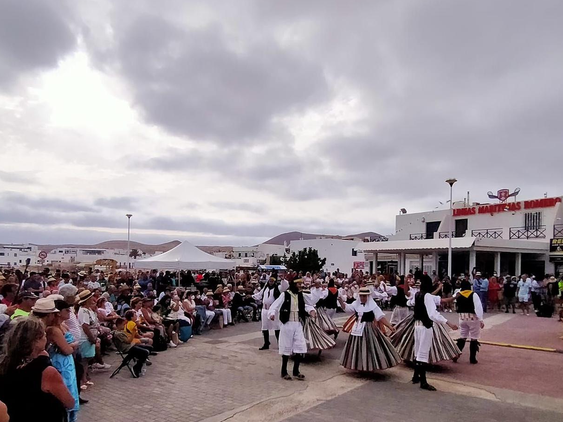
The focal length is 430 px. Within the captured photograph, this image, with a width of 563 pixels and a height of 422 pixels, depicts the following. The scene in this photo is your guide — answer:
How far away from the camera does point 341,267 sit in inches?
2203

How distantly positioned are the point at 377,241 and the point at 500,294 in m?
19.7

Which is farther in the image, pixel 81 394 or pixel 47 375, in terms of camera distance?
pixel 81 394

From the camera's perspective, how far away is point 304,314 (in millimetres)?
8310

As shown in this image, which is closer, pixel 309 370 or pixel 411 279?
pixel 309 370

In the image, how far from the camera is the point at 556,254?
1106 inches

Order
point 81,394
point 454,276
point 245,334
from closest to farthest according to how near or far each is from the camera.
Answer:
point 81,394, point 245,334, point 454,276

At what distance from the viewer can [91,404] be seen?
619 centimetres

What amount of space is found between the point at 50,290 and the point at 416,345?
7.87 metres

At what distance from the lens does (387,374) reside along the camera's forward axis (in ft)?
26.2

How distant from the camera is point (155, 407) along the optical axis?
6.01 m

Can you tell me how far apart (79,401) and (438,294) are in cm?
1227

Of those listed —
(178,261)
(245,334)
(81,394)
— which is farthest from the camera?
(178,261)

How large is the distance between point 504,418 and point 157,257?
50.0 ft

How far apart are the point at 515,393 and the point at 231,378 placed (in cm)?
487

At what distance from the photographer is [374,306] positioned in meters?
7.91

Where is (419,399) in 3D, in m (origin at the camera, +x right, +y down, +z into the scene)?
(2.16, 2.97, 6.41)

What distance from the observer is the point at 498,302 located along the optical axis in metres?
20.3

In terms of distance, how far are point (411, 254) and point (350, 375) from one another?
87.6 feet

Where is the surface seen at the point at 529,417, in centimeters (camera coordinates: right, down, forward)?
(349, 290, 569)

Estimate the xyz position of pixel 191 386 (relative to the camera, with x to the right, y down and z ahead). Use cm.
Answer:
(-151, 301, 705)

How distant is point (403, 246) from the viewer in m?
28.2
